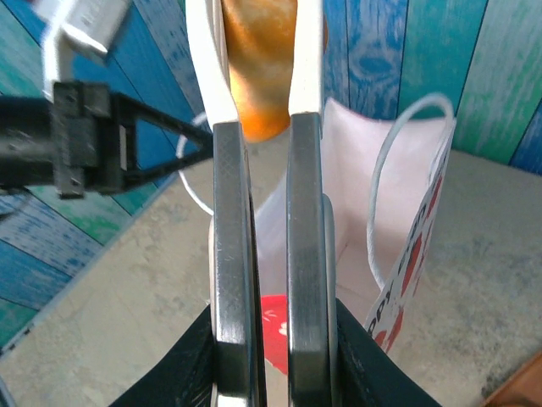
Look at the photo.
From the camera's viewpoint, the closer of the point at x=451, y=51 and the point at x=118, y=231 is the point at x=451, y=51.
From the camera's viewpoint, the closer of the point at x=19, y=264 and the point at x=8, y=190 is the point at x=8, y=190.
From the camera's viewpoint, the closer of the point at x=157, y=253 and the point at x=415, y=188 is the point at x=415, y=188.
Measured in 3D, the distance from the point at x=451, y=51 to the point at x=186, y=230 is forty-nine centimetres.
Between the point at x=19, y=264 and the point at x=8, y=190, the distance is forty-six centimetres.
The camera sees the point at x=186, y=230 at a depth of fifty-nine centimetres.
